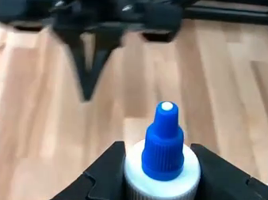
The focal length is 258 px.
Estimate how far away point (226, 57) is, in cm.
43.6
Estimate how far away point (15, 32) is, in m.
0.39
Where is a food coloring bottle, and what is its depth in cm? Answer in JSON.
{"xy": [163, 169], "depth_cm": 8.2}
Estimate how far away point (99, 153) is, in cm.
32.6
